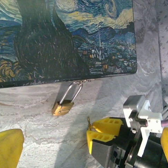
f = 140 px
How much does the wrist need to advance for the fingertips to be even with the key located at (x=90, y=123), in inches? approx. 6.1 inches
